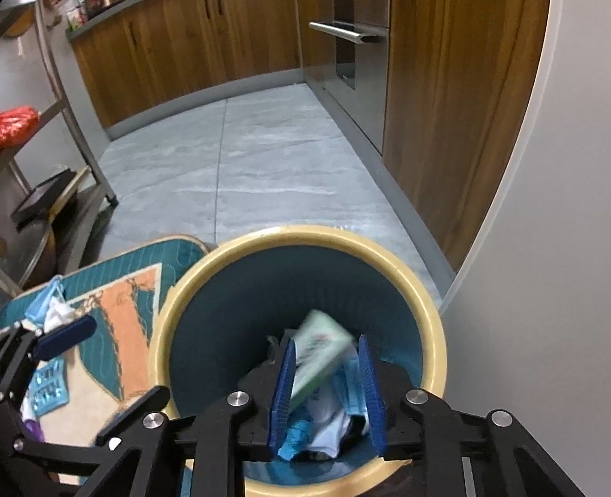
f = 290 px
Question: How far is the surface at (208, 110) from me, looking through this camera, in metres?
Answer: 1.327 m

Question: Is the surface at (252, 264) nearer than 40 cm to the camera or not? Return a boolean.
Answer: true

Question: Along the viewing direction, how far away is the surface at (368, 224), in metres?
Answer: 0.658 m

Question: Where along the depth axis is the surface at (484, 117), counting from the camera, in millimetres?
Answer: 270 mm

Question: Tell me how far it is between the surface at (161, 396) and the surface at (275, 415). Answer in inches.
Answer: 3.7 in

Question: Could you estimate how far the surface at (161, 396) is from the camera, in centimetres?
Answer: 12.6 cm

